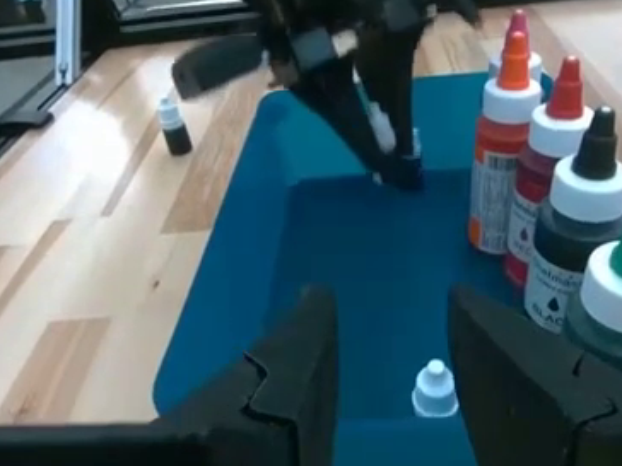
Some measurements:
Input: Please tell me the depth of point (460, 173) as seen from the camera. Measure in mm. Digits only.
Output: 384
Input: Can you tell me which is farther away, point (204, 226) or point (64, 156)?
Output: point (64, 156)
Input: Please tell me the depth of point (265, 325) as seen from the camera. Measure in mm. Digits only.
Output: 301
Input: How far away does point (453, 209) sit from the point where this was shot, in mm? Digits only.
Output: 355
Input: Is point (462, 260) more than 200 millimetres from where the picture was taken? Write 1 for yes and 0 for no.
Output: 1
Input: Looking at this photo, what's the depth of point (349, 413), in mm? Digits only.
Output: 251
